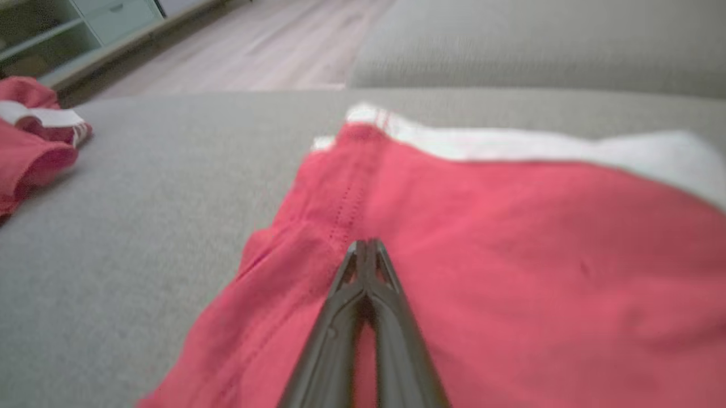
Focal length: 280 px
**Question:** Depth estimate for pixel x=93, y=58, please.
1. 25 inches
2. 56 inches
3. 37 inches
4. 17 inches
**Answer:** 2.

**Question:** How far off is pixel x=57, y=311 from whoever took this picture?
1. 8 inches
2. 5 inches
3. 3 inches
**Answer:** 2.

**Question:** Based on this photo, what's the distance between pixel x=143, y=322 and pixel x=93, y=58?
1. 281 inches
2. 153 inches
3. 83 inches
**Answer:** 3.

